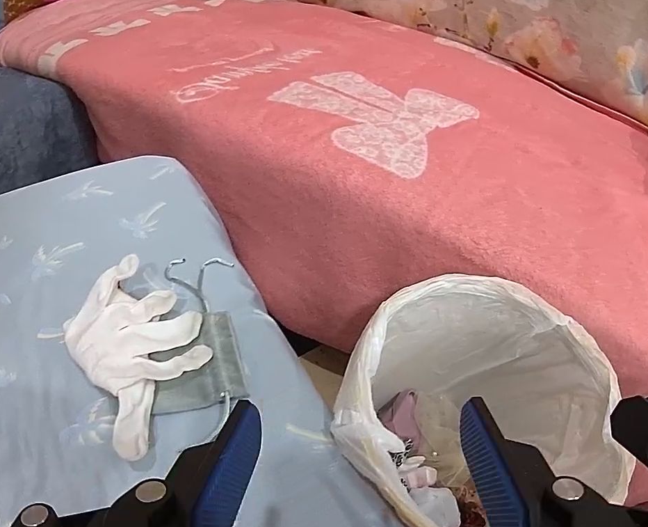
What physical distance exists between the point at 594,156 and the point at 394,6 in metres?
0.619

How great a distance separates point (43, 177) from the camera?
629 mm

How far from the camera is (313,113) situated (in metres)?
0.470

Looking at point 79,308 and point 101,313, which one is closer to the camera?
point 101,313

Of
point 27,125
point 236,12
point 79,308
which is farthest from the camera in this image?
point 236,12

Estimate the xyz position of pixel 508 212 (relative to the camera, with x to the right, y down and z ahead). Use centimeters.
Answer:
(19.0, -5.5, 41.3)

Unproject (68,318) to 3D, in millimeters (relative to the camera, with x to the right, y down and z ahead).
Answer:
(-201, 39, 291)

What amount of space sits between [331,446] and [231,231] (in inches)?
13.14

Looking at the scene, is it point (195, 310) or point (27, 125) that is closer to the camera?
point (195, 310)

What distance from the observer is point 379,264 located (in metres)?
0.429

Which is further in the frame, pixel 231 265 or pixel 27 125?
pixel 27 125

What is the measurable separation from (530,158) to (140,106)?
20.61 inches

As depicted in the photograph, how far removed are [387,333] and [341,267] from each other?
0.416ft

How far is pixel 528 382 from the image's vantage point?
0.387m

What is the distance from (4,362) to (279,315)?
0.342m

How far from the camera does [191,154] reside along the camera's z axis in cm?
49.4

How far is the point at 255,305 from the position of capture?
1.090ft

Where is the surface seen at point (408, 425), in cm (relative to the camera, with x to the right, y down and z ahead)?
(8.9, 17.3, 42.8)

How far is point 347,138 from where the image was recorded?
445mm

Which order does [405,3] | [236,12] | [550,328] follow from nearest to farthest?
[550,328], [236,12], [405,3]

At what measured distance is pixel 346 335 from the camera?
1.615 feet

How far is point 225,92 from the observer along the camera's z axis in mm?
492

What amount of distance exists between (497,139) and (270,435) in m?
0.472
